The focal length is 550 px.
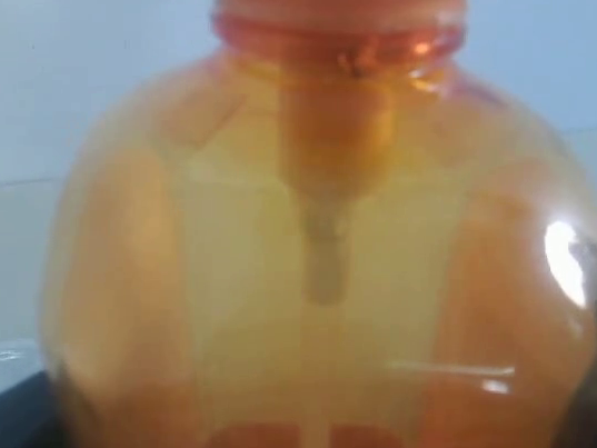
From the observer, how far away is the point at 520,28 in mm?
464

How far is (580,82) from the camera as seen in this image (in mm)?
506

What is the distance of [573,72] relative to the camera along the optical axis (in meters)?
0.50

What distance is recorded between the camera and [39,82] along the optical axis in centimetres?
43.1

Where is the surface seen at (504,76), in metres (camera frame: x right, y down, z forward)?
(0.187, -0.134, 0.491)

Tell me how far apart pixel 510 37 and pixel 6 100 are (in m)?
0.42

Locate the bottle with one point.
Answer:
[330, 302]

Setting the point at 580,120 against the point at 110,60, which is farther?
the point at 580,120

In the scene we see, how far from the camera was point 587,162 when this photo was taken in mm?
519

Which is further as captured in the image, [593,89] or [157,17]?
[593,89]

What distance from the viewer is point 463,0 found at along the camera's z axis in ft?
1.47

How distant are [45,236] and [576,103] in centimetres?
48.4

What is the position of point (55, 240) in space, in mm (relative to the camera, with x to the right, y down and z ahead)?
(-178, 12, 410)

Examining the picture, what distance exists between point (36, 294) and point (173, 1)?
228 mm

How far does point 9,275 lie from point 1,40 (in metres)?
0.17

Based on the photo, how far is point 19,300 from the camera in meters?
0.36

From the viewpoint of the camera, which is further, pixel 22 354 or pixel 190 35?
pixel 190 35

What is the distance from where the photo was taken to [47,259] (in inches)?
15.40
